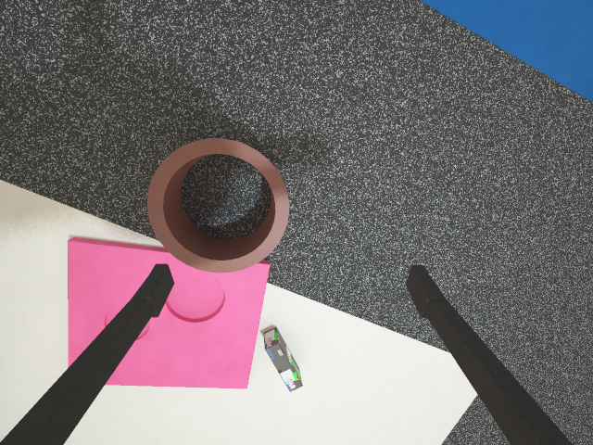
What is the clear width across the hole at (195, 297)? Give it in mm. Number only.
53

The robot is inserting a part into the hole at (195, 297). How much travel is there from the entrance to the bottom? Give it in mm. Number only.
6

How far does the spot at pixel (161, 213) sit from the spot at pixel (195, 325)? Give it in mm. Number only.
122

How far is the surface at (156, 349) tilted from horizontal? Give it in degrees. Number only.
0

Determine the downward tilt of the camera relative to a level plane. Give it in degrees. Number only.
72

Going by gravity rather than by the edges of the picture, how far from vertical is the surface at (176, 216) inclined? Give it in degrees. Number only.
0

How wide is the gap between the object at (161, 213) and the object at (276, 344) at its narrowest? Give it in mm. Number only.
90

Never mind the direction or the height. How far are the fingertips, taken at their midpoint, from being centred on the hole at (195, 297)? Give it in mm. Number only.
103

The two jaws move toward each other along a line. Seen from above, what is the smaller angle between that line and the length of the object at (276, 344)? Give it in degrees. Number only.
66

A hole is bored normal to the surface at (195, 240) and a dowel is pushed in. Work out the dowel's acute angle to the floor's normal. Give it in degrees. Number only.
90

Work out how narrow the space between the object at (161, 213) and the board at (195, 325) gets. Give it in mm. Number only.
5

